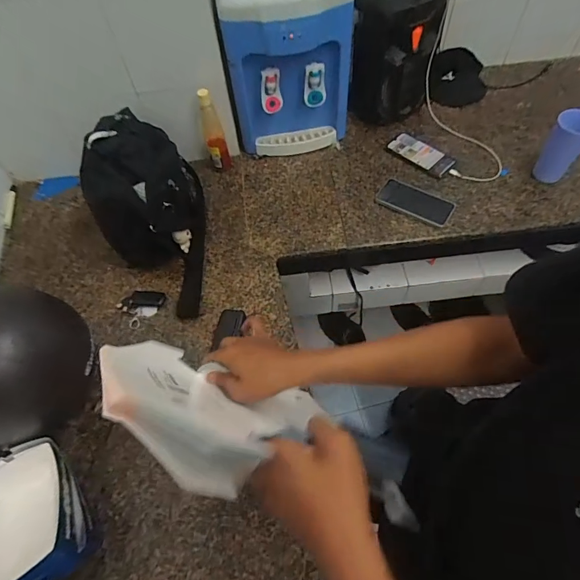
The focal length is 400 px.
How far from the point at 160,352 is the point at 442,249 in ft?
2.194

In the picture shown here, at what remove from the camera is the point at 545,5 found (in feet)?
3.297

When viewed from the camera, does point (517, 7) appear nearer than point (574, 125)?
No

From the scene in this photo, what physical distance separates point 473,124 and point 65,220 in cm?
105.1

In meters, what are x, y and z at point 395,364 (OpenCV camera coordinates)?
(0.120, 0.085, 0.450)

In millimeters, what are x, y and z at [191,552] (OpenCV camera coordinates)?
(-146, 392, 590)

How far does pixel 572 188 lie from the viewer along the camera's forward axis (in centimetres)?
89.0

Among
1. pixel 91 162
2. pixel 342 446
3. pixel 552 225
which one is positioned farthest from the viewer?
pixel 552 225

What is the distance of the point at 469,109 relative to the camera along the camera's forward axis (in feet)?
3.467

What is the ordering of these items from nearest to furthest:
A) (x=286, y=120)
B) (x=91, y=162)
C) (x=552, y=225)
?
(x=91, y=162)
(x=552, y=225)
(x=286, y=120)

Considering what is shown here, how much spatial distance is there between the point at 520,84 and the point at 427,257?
0.594 m

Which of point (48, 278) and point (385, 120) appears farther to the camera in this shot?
point (385, 120)

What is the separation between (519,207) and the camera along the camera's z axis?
2.883ft

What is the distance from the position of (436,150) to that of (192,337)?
73.1 cm

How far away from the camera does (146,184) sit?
758 mm

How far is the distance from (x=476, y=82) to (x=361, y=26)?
44.4cm

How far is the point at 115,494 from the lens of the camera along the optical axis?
0.630 metres

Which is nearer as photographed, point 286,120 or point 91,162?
point 91,162

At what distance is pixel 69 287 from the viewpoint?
850 millimetres

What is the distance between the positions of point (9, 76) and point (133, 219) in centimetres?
45.0

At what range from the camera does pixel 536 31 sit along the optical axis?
41.98 inches

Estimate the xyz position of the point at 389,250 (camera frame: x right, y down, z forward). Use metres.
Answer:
(0.223, -0.087, 0.881)

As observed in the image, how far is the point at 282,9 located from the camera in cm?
72.5
